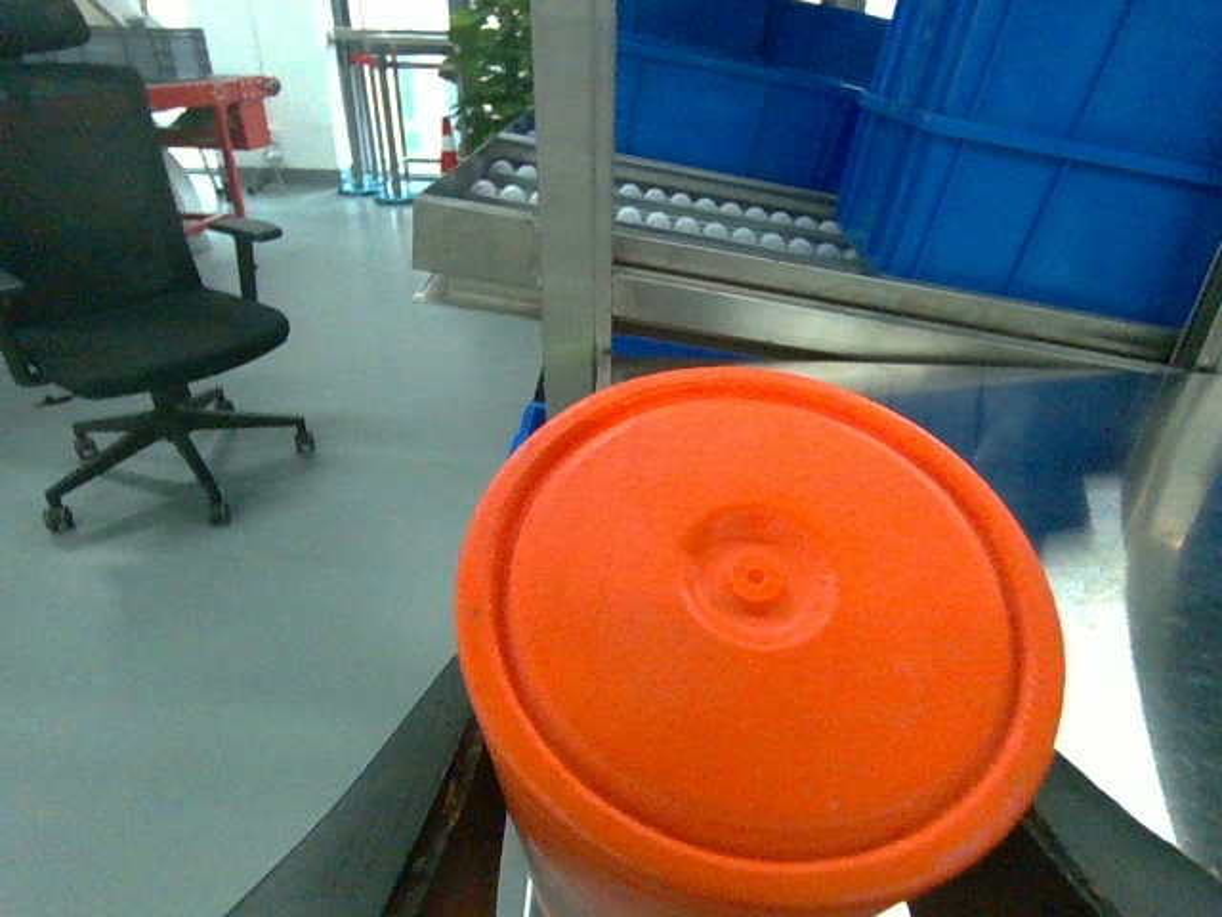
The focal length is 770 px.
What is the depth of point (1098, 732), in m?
0.350
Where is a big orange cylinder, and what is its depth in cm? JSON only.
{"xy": [760, 654], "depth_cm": 6.3}
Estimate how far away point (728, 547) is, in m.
0.065
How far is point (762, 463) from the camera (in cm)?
6.7
